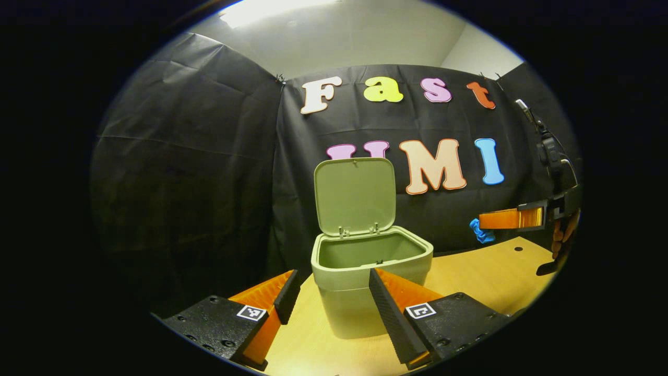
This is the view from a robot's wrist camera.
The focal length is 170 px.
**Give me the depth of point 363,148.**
32.2 inches.

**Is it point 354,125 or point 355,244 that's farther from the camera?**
Point 354,125.

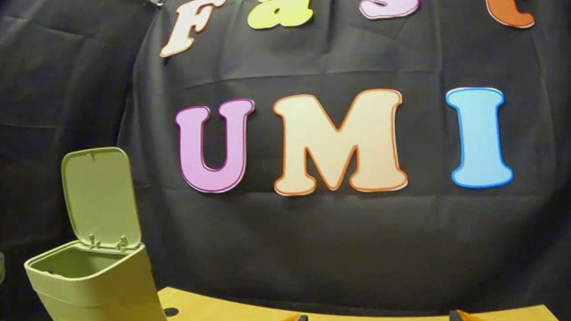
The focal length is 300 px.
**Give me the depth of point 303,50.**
35.8 inches.

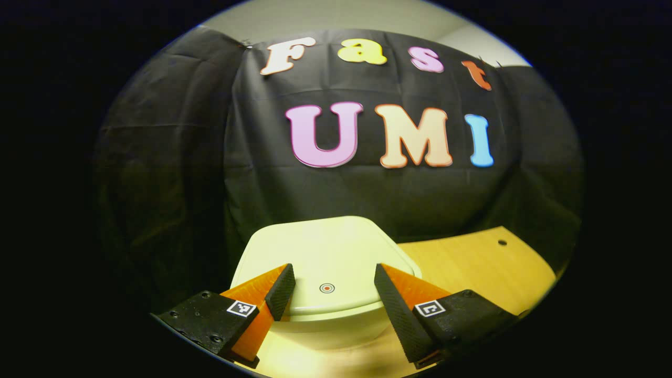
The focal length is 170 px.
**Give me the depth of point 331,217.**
29.2 inches.

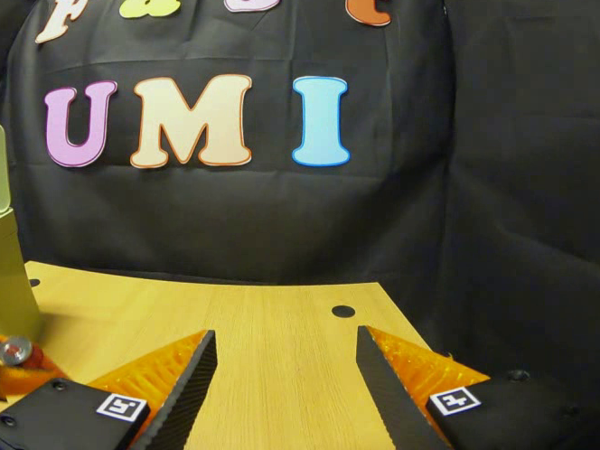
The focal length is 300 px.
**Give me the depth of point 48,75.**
25.7 inches.

